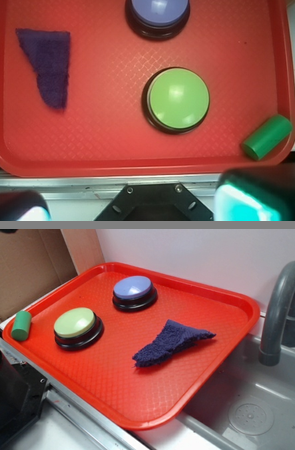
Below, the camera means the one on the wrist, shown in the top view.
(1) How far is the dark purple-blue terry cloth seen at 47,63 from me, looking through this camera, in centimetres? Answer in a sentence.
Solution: The dark purple-blue terry cloth seen at 47,63 lies at roughly 28.5cm from the camera.
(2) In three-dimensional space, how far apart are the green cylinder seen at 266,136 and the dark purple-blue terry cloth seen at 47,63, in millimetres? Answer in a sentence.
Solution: Between the green cylinder seen at 266,136 and the dark purple-blue terry cloth seen at 47,63, the distance is 300mm.
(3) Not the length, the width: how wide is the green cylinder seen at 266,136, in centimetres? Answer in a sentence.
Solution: The real-world width of the green cylinder seen at 266,136 is close to 3.2cm.
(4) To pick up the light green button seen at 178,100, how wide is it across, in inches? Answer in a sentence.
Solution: The span of the light green button seen at 178,100 from edge to edge is 2.9in.
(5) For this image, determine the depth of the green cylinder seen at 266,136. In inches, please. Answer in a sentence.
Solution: In camera coordinates, the green cylinder seen at 266,136 has a depth of 10.9in.
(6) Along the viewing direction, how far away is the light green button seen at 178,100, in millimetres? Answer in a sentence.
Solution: From where the picture was taken, the light green button seen at 178,100 is about 262mm away.
